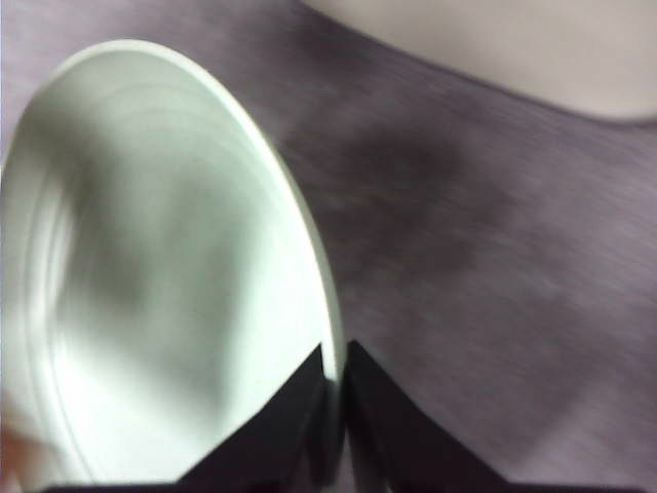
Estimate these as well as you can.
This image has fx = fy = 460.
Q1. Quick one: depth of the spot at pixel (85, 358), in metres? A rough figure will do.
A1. The spot at pixel (85, 358) sits about 0.17 metres away.

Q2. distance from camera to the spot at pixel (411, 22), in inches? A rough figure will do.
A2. 8 inches, roughly.

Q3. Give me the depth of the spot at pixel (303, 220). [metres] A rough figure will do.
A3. Roughly 0.10 metres from the viewpoint.

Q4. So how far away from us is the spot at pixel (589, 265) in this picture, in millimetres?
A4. Approximately 195 millimetres.

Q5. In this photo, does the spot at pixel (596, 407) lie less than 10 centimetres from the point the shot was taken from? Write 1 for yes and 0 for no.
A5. 0

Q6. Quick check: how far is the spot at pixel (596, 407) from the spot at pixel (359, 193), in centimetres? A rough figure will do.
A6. About 14 centimetres.

